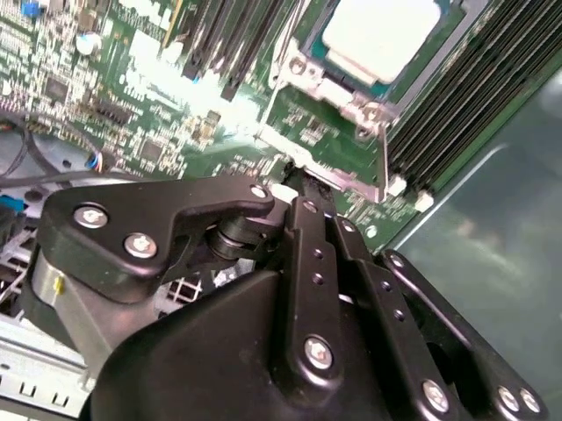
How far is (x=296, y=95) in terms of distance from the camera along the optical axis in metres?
0.187

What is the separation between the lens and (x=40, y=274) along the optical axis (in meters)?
0.074

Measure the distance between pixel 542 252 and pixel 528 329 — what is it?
0.096m

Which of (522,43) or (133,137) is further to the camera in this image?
(133,137)

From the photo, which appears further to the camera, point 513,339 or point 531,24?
point 513,339

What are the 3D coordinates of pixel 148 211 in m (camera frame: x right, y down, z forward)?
(-0.031, 0.001, 0.083)

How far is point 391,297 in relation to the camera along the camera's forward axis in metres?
0.093

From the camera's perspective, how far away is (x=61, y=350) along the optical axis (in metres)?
0.186

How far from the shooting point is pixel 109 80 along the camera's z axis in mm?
187

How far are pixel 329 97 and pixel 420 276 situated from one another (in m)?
0.104

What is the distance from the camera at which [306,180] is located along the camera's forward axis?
0.505 feet

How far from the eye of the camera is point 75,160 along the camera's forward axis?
0.742 ft

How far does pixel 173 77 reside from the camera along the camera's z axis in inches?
7.28

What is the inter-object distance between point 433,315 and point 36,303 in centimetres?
10.7

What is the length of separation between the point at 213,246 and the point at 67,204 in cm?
5.2

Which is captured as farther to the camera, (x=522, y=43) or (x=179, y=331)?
(x=522, y=43)

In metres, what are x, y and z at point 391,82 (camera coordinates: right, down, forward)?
(0.057, -0.064, 0.176)
